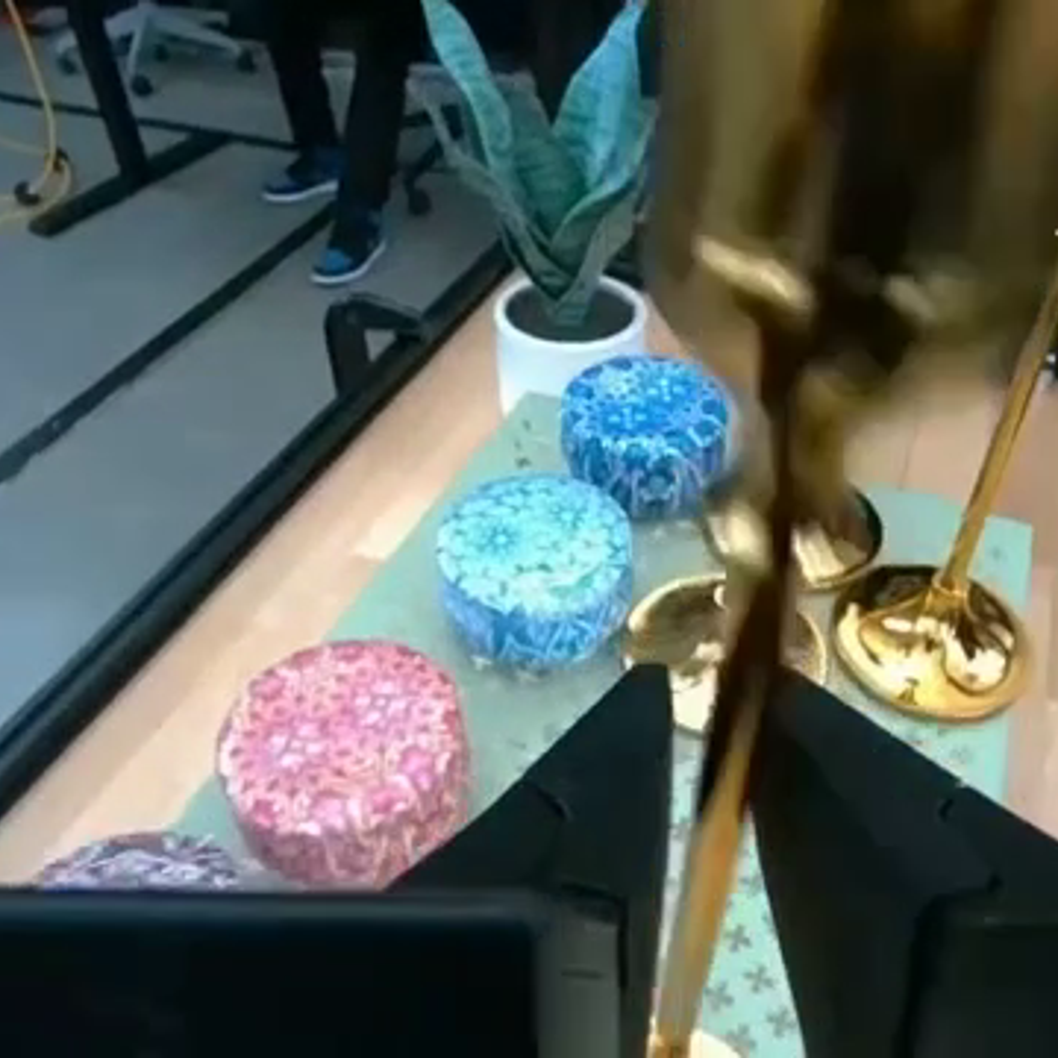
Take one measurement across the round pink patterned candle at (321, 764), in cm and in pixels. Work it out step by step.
Real size ≈ 6.3 cm
Endpoints: (218, 764), (468, 764)
Size in pixels = 468 − 218 = 250 px
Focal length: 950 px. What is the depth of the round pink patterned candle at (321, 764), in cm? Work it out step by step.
Distance = focal length × real size / size in pixels = 950 × 6.3 / 250 = 23.9 cm
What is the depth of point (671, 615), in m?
0.32
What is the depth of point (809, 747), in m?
0.08
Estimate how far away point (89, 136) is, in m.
3.04
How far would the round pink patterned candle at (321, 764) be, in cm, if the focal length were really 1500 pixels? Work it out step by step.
Distance = focal length × real size / size in pixels = 1500 × 6.3 / 250 = 37.8 cm
